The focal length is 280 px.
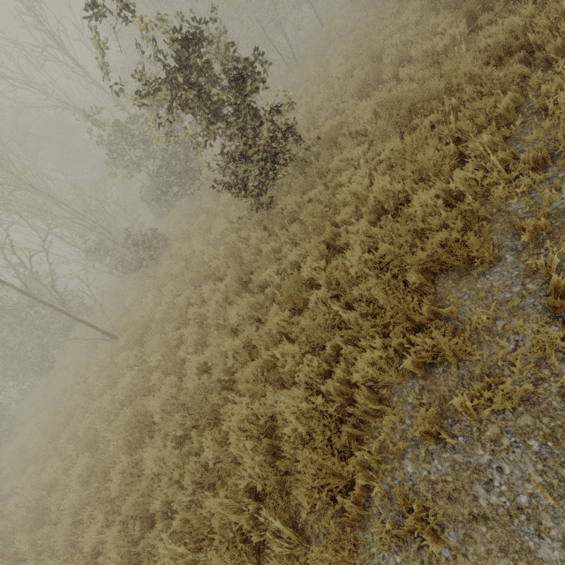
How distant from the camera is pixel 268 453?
3834mm

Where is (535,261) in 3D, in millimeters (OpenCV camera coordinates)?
(2537, -208, 2834)

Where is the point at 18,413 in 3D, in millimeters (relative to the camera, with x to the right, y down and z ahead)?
(-14558, 7218, 15555)

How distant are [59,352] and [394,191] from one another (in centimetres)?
1965

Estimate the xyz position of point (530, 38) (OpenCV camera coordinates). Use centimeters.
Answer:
(395, -390, 451)

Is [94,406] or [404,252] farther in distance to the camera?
[94,406]

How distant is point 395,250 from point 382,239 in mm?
569

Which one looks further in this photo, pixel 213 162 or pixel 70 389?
pixel 213 162

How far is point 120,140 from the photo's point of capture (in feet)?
42.7

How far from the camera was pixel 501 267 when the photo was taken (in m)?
3.10

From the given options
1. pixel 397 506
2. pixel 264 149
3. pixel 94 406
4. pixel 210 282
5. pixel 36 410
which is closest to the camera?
pixel 397 506

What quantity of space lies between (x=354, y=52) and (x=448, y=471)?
45.3 feet

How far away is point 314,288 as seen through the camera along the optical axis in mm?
5336

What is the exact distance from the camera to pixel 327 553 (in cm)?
239

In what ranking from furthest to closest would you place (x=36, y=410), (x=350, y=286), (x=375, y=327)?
(x=36, y=410) → (x=350, y=286) → (x=375, y=327)

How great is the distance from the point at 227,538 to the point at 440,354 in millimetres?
3287

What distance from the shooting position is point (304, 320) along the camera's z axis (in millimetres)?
4125

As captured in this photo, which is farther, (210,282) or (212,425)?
(210,282)

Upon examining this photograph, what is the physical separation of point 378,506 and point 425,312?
6.23ft

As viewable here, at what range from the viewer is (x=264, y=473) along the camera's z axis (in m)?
3.51

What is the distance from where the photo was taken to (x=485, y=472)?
2287 millimetres

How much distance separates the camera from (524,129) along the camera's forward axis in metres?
3.99

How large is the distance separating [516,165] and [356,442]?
394 centimetres
